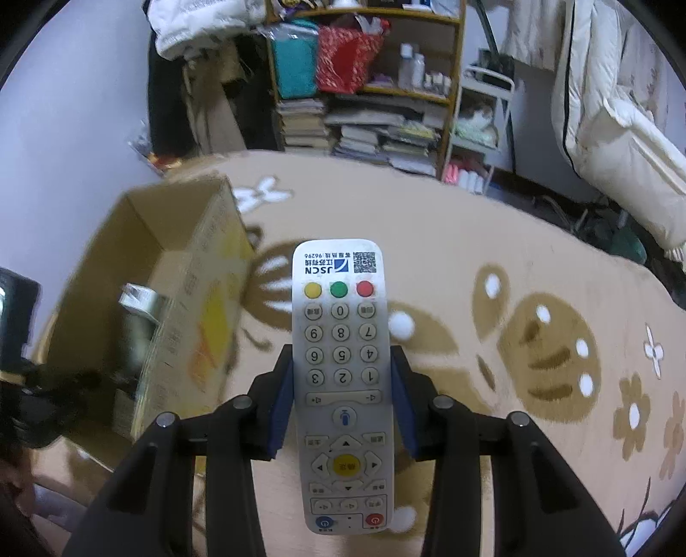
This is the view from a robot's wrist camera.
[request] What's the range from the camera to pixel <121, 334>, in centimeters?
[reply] 21.5 cm
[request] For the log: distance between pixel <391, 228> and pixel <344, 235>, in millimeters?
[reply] 60 mm
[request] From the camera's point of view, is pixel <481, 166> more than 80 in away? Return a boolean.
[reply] False
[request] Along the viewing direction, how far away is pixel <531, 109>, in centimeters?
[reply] 73.5 cm
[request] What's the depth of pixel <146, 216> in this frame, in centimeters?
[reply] 24.0 cm
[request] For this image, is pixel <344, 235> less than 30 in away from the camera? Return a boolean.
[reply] True
